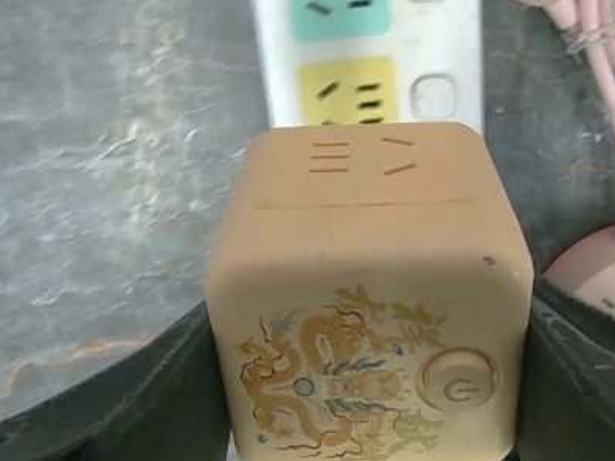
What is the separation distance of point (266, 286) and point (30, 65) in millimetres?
193

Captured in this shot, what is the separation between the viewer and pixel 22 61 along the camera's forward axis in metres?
0.264

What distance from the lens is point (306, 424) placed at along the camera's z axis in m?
0.127

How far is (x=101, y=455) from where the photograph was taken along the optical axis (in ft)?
0.251

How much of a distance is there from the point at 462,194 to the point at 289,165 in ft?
0.120

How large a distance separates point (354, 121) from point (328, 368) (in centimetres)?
14.0

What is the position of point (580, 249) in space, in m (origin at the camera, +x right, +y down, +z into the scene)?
(0.122, 0.008, 0.290)

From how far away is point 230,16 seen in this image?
10.14 inches

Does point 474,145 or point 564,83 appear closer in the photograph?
point 474,145

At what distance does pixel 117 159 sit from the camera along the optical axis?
11.01 inches

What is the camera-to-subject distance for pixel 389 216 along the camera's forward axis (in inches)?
4.62

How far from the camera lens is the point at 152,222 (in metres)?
0.291

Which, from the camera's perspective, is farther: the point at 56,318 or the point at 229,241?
the point at 56,318

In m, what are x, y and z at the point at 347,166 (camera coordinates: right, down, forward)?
(0.008, -0.013, 0.135)

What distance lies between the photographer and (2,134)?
0.902 ft

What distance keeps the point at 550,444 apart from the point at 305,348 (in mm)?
44

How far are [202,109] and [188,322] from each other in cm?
16.3

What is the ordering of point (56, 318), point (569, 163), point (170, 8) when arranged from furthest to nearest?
point (56, 318) > point (569, 163) > point (170, 8)

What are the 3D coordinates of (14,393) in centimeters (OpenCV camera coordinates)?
(-13.3, 7.5, 32.4)

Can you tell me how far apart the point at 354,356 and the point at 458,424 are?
26mm

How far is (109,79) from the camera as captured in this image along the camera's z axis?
267mm

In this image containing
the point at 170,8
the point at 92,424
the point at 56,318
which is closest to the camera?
the point at 92,424

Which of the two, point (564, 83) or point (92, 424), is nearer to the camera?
point (92, 424)
